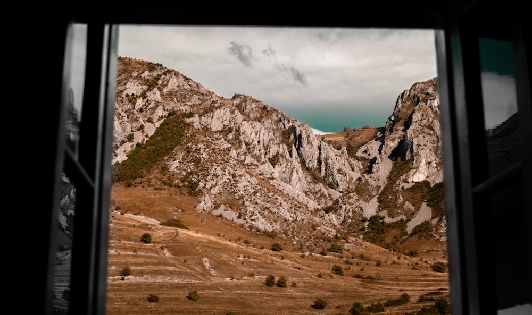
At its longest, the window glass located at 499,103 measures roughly 38 centimetres.
